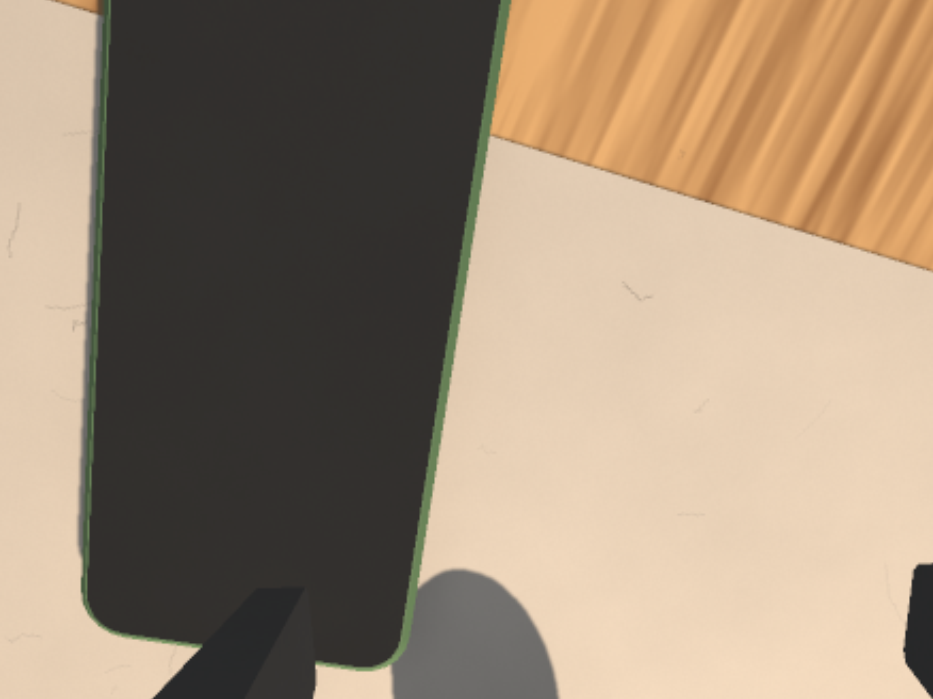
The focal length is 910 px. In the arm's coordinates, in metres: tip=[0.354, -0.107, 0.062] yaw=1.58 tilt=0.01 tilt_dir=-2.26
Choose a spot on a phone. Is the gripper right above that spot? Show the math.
Phone: pixel (280, 288)
Spot straight below the gripper: (548, 434)
Error right in the picture ≈ -0.055 m
Error up in the picture ≈ 0.036 m
Picture right, in the arm's axes = (cos(yaw), sin(yaw)) = (cos(1.58), sin(1.58)) = (-0.009, 1.000)
Picture up, in the arm's axes = (-sin(yaw), cos(yaw)) = (-1.000, -0.009)
Move = error right × picture right + error up × picture up = -0.055 × (-0.009, 1.000) + 0.036 × (-1.000, -0.009) = (-0.036, -0.055) m
New position = tip + move = (0.354, -0.107) + (-0.036, -0.055) = (0.318, -0.162) m
Distance to move = √((-0.036)² + (-0.055)²) = 0.066 m
Lined up (within 0.02 m)? 0.066 ≥ 0.02, so no
